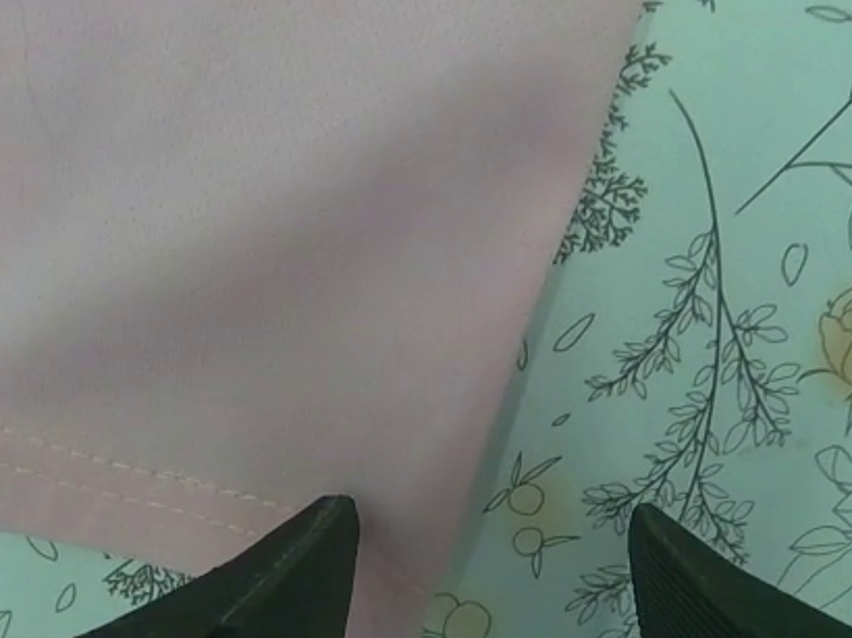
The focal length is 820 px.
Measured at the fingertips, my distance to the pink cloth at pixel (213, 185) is 2.9 in.
